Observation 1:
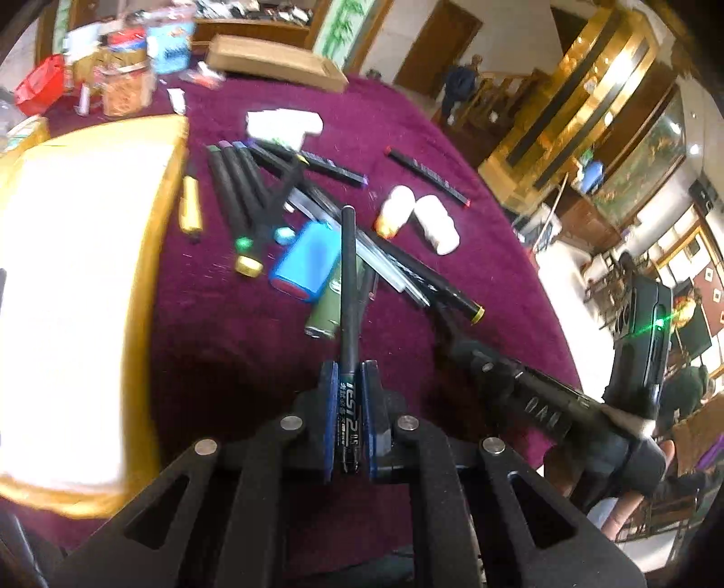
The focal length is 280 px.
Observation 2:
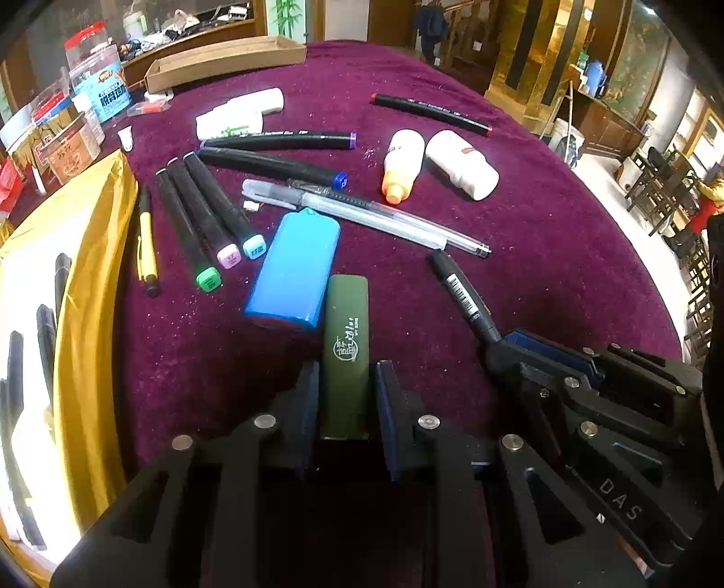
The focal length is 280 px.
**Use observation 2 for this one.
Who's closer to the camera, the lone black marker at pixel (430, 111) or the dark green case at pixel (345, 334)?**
The dark green case.

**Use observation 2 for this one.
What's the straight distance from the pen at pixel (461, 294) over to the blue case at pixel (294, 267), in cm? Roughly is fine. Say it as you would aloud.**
Nine centimetres.

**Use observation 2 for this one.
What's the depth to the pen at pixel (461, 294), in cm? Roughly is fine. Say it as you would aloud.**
Fourteen centimetres.

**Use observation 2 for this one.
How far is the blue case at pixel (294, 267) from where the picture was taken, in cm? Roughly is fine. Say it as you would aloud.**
Fourteen centimetres.

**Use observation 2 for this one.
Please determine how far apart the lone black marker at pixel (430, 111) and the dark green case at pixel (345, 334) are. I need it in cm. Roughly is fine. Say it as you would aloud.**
Twenty-eight centimetres.

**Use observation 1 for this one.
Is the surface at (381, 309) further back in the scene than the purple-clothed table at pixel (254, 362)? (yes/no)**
Yes.

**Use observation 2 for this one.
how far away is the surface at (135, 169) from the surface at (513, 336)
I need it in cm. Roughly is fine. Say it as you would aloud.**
Thirty-six centimetres.

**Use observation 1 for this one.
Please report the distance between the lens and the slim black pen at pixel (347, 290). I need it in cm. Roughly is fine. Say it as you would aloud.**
Fifteen centimetres.

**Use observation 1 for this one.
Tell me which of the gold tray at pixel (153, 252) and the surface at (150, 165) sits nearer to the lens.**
The gold tray at pixel (153, 252).

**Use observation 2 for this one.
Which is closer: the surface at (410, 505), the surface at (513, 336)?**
The surface at (410, 505).

